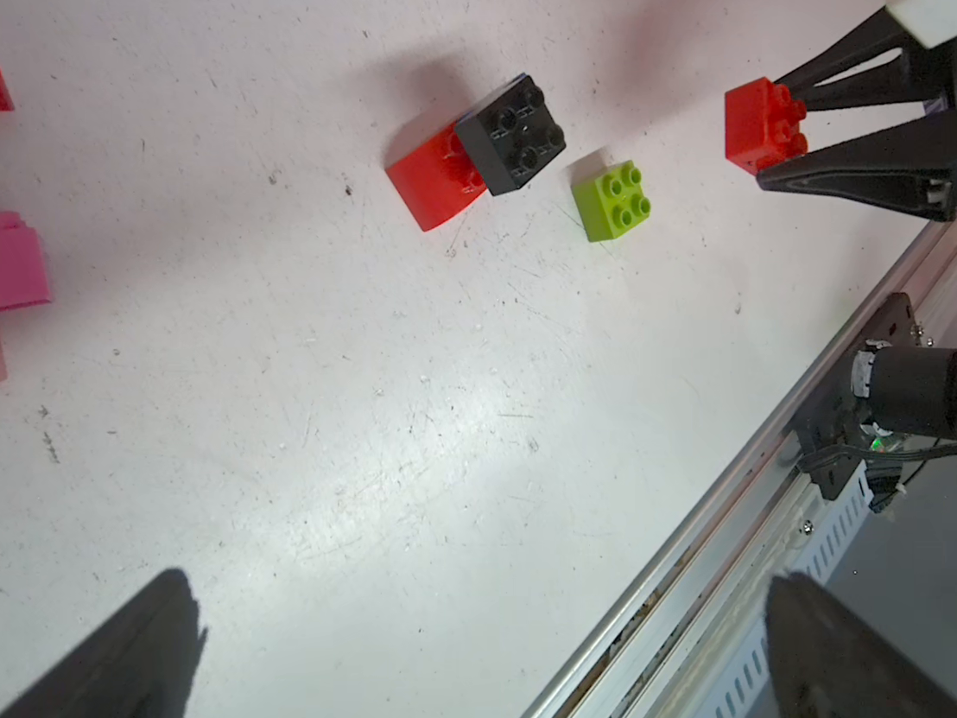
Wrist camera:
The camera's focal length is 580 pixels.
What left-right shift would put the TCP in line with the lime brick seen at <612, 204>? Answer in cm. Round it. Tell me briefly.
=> About 7 cm to the right, I think.
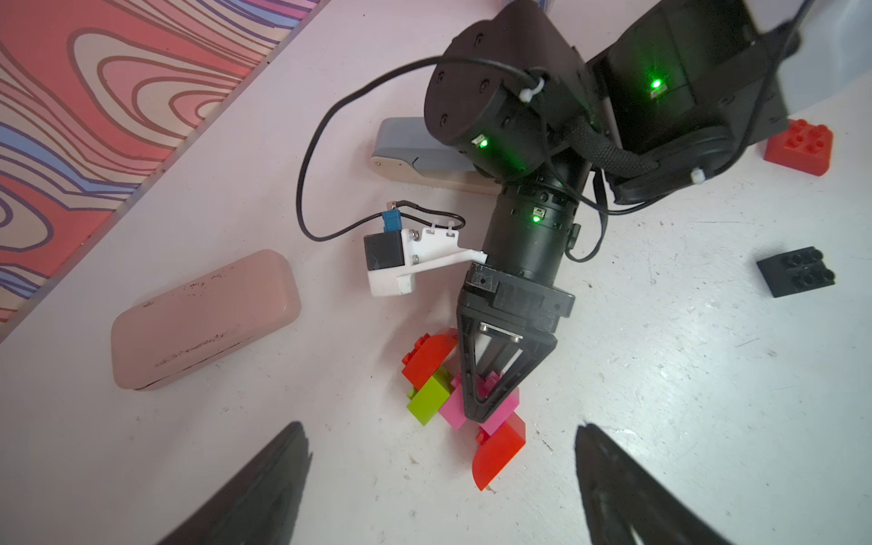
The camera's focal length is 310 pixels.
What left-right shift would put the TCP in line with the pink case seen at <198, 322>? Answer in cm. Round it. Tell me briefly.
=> About 21 cm to the left, I think.
